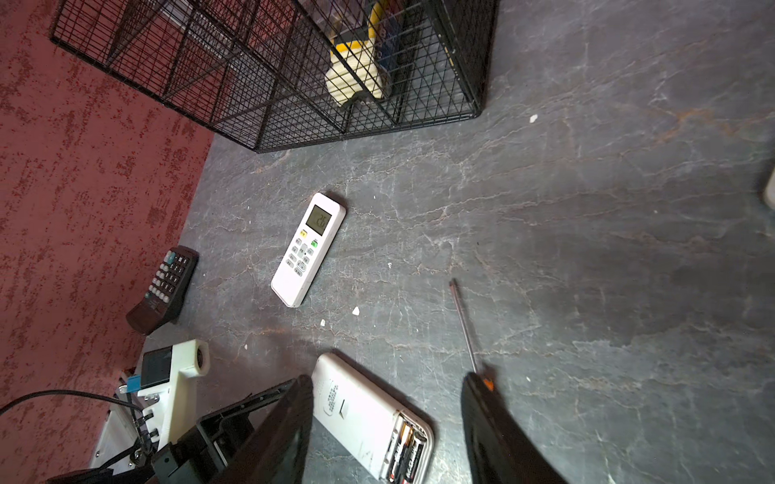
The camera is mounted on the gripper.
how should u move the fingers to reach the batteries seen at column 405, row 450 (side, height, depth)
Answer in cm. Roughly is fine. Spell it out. right two centimetres; down fifteen centimetres; forward six centimetres
